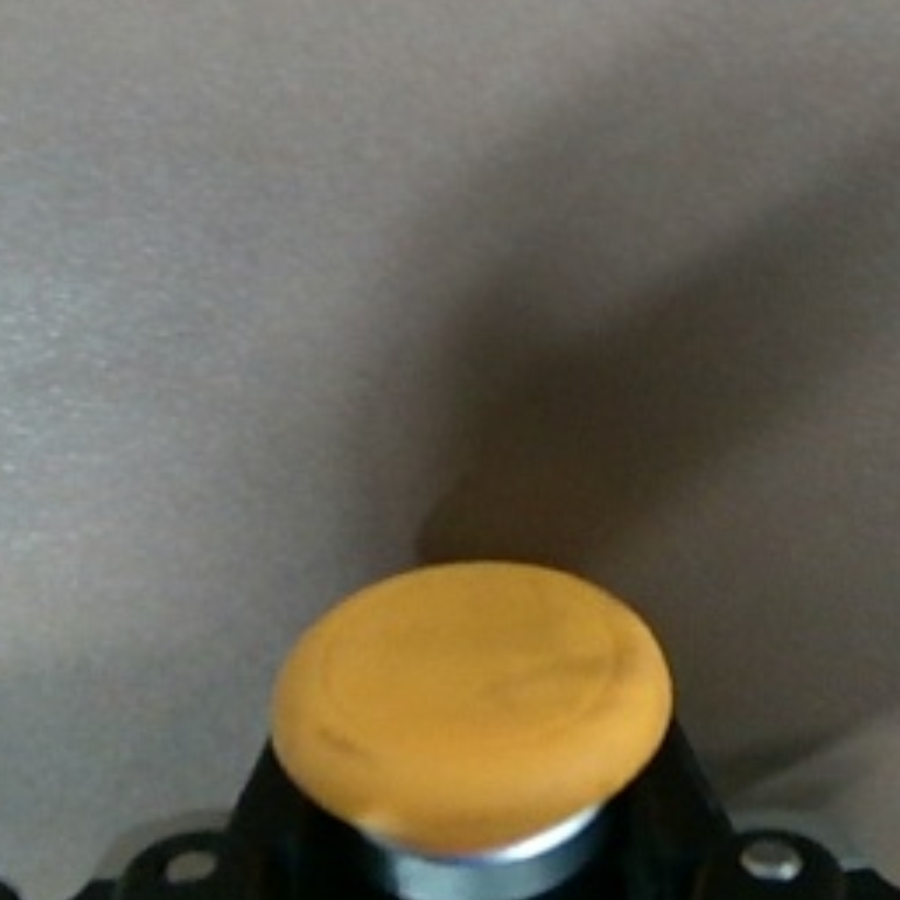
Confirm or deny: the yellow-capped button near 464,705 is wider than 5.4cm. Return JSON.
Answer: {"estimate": false}
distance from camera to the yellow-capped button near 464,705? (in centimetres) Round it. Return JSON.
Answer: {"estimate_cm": 13}
